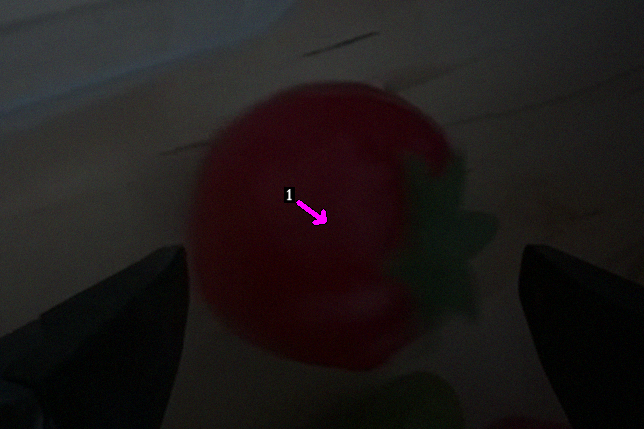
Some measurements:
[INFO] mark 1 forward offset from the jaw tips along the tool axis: 8 millimeters
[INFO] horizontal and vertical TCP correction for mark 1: 6 millimeters left, 8 millimeters up
